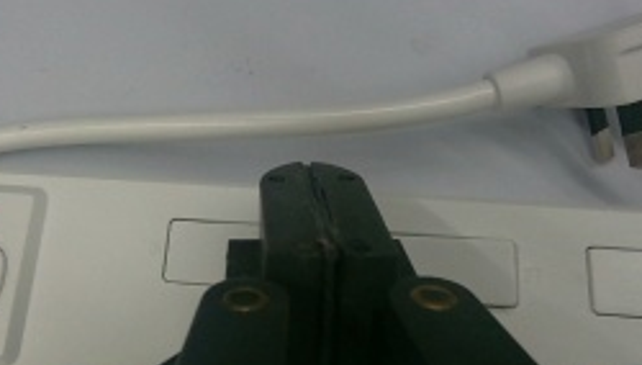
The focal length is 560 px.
Question: Which is nearer in depth, pixel <417, 284> or pixel <520, 65>?
Answer: pixel <417, 284>

Question: Say whether pixel <142, 57> is located less than 100 millimeters from the camera that shot this.
Answer: no

Question: How far does the power strip at pixel <548, 340> lie from the point of view of this shot?
Answer: 115 millimeters

Question: closer to camera: pixel <309, 86> or pixel <630, 330>?
Answer: pixel <630, 330>

Question: Along the viewing direction, how far away is pixel <168, 101>?
Answer: 156 millimeters

Question: the depth at the plug at pixel <635, 62>?
Answer: 125 millimeters

Question: i need the depth for pixel <160, 356>
Answer: 112 millimeters

Question: Find the real distance, not the image one, between the plug at pixel <635, 62> and the power strip at pixel <548, 340>.
Answer: 61 millimeters

